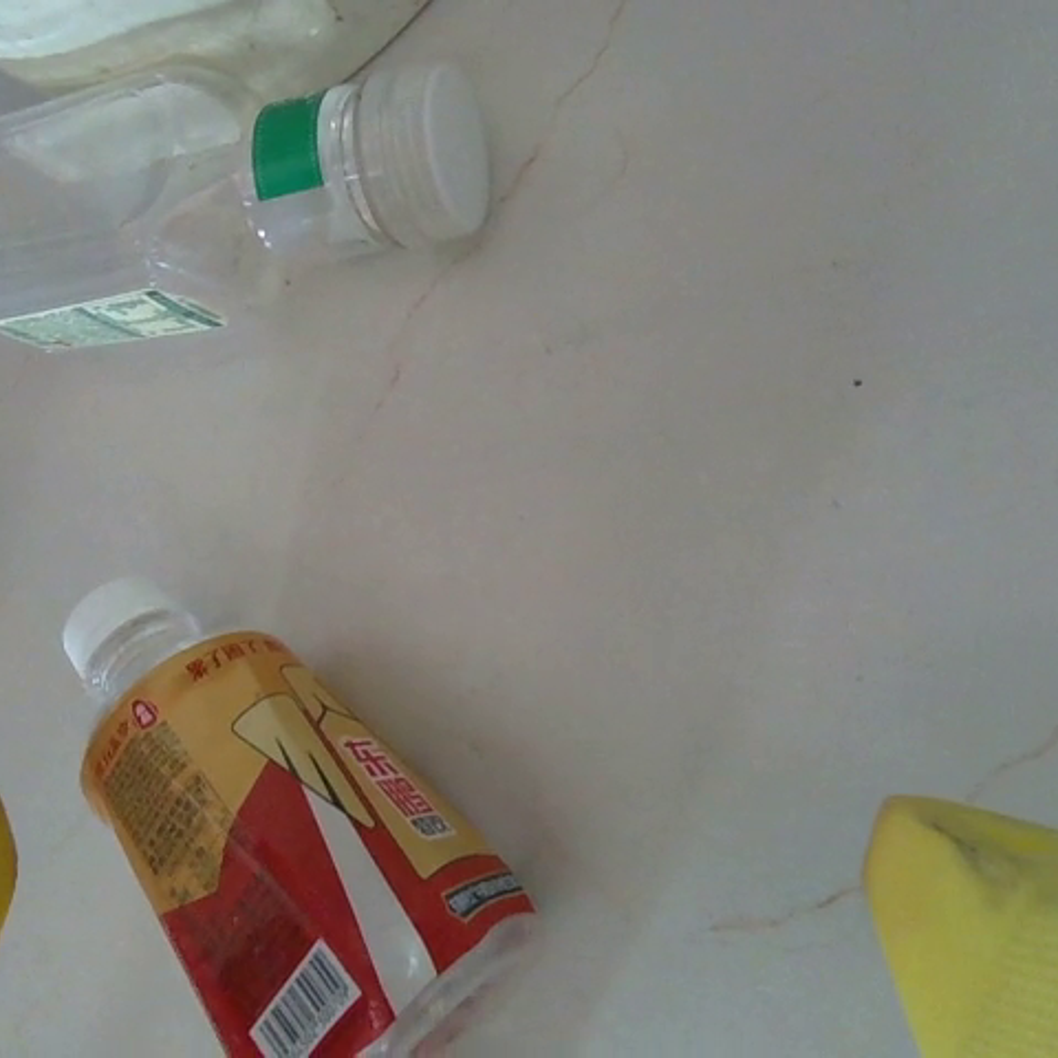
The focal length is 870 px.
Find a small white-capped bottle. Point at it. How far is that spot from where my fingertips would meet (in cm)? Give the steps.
Where the fingertips would meet: pixel (440, 838), depth ≈ 9.4 cm
Small white-capped bottle: pixel (150, 203), depth ≈ 21.5 cm
Forward = object depth - fingertip depth = 21.5 - 9.4 = 12.1 cm
Right of the fingertips ≈ -7.1 cm
Down from the fingertips ≈ -11.5 cm
Straight-line distance = √(forward² + right² + down²) = √(12.1² + (-7.1)² + (-11.5)²) = 18.1 cm
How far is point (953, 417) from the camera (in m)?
0.161
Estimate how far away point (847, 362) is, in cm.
17.2
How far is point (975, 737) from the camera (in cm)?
15.3
